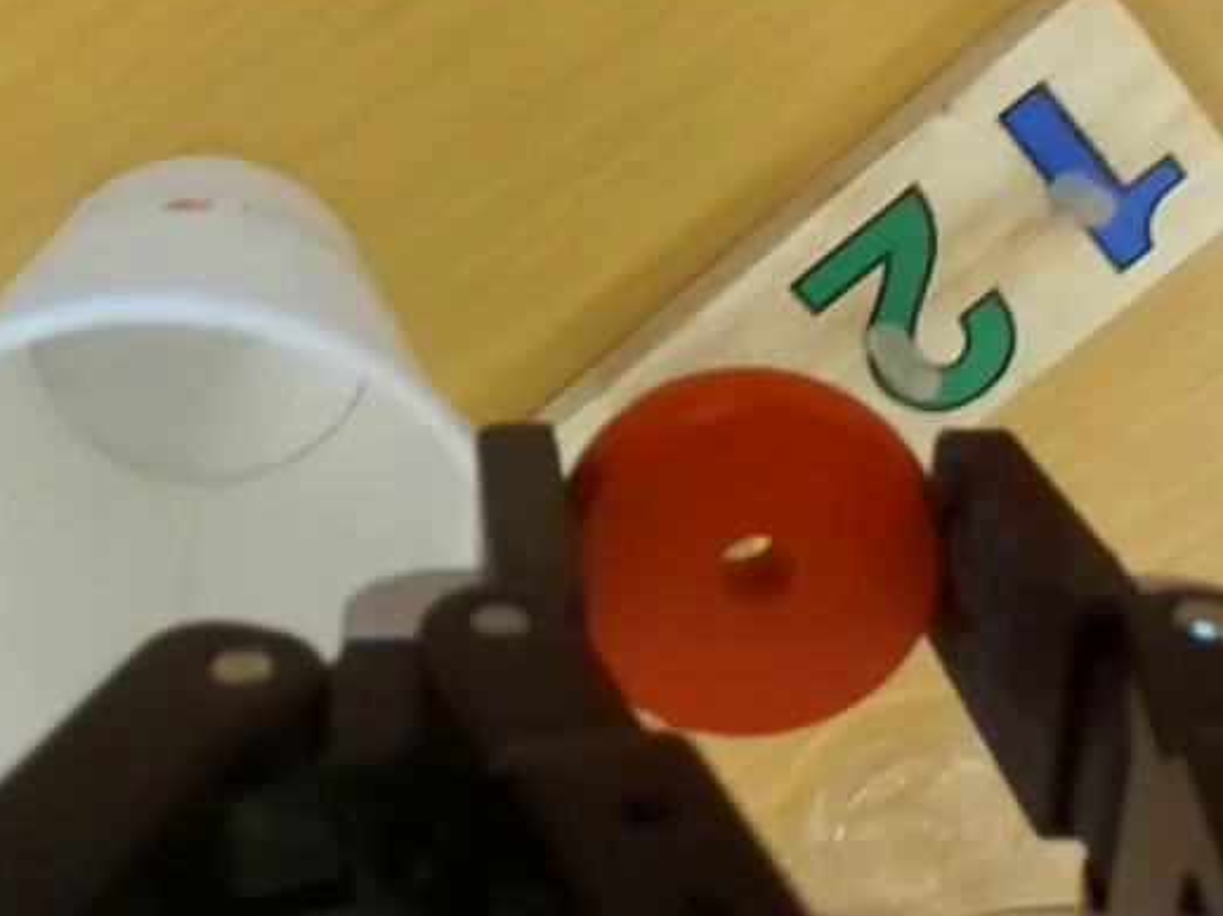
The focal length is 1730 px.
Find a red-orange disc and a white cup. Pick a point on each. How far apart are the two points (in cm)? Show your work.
Red-orange disc: pixel (742, 485), depth ≈ 15.8 cm
White cup: pixel (175, 454), depth ≈ 31.9 cm
Gap across the image ≈ 7.7 cm
Depth gap = 31.9 - 15.8 = 16.1 cm
Straight-line distance = √(gap across the image² + depth gap²) = √(7.7² + 16.1²) = 17.8 cm
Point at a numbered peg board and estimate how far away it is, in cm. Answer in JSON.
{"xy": [931, 241], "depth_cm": 30.6}
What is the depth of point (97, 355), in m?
0.309
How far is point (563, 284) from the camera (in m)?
0.316
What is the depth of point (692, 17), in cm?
29.8
